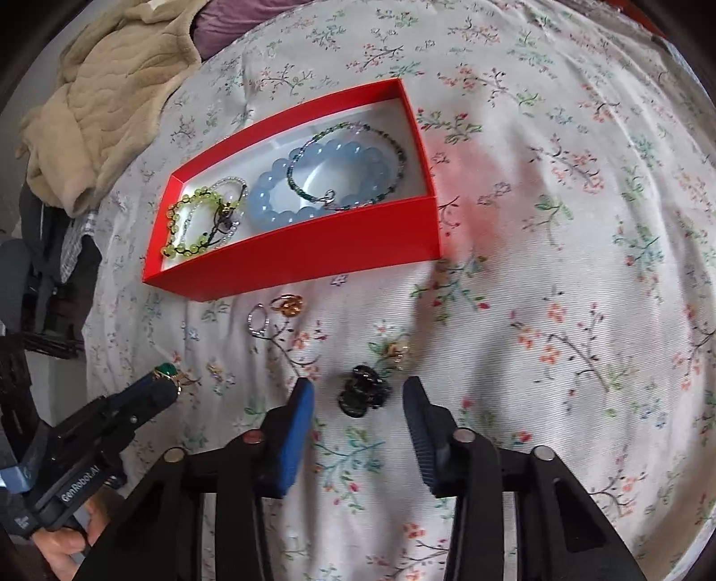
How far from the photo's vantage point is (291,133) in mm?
141

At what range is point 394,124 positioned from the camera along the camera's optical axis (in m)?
0.121

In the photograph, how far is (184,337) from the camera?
0.187 m

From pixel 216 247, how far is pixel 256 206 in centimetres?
3.6

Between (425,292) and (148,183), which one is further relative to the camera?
(148,183)

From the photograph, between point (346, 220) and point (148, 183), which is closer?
point (346, 220)

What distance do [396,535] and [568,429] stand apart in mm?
104

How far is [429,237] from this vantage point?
118 millimetres

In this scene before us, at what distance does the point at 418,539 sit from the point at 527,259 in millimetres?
155

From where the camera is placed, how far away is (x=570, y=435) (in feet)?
0.311

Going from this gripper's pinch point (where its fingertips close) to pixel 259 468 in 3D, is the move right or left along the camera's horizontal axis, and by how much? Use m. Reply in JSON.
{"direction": "left", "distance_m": 0.030}

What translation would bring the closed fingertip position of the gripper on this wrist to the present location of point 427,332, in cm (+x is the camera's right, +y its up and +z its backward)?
(3.2, 2.8, -0.4)

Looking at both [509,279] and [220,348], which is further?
[220,348]

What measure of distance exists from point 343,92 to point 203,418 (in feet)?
0.762

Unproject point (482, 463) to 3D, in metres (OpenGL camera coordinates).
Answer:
(0.034, -0.041, -0.063)

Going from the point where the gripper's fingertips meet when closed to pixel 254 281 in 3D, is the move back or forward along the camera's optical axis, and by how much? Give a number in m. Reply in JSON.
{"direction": "forward", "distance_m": 0.028}

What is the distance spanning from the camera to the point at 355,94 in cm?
12.0

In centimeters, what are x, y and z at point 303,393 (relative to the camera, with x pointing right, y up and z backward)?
(-2.2, -3.1, -10.4)

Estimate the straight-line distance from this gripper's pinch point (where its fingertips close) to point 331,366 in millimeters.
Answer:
25

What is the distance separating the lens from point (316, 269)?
14.7 centimetres

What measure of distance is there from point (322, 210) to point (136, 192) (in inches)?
17.15

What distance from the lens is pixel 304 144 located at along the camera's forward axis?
13.0 cm

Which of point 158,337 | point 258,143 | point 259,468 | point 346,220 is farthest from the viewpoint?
point 158,337

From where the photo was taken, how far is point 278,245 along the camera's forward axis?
0.118 meters

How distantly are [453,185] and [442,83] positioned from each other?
105 mm

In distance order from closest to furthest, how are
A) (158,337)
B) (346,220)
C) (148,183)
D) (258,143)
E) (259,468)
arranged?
(259,468) < (346,220) < (258,143) < (158,337) < (148,183)

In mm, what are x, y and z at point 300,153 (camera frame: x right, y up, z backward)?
(-32, 88, -131)
